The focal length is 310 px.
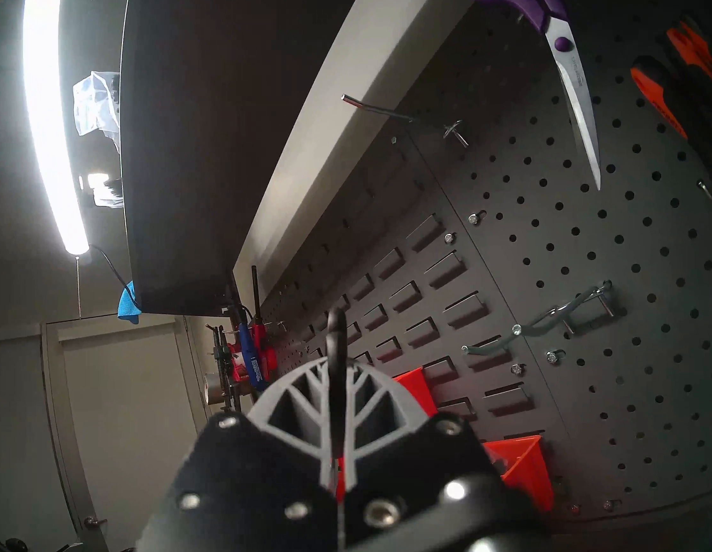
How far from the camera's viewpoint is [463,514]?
4.7 centimetres

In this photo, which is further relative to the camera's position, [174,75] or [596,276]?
[174,75]

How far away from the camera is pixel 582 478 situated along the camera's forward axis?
245mm

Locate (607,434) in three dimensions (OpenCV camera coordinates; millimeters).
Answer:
(217, 135, 230)

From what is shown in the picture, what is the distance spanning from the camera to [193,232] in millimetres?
725

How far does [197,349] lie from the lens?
2.38m

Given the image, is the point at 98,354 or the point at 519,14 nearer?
the point at 519,14

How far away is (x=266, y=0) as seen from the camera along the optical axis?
0.34m

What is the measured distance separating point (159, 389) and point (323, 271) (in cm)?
230.1

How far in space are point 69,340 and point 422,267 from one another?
2770 mm

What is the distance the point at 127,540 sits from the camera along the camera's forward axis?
4.997 ft

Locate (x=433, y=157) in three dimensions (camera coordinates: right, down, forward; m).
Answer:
(0.089, -0.134, 0.349)

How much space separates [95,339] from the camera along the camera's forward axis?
2.05 metres

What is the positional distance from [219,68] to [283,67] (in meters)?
0.10

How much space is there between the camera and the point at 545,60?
0.24m

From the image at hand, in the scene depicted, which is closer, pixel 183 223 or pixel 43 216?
pixel 183 223

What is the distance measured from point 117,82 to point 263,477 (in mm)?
556

